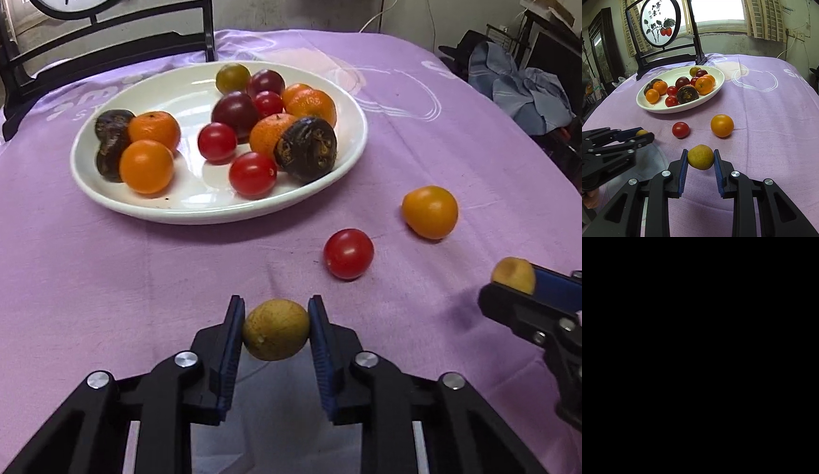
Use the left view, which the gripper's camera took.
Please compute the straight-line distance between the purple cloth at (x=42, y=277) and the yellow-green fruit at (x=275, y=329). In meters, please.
0.176 m.
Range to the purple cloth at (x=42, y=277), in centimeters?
15.0 cm.
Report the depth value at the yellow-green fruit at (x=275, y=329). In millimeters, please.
106 mm.
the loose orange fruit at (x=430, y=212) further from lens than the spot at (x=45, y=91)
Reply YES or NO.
NO.
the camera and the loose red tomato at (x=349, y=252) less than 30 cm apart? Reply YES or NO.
YES.
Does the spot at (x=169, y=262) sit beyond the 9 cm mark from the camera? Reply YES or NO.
YES.
